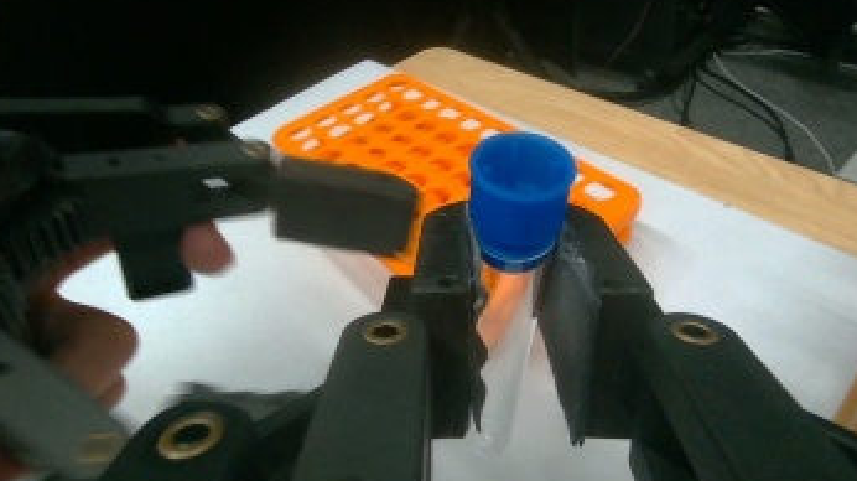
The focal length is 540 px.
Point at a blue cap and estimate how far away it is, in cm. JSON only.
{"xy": [523, 164], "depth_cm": 7.2}
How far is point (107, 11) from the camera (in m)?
0.812
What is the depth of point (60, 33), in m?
0.766
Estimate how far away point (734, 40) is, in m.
1.827
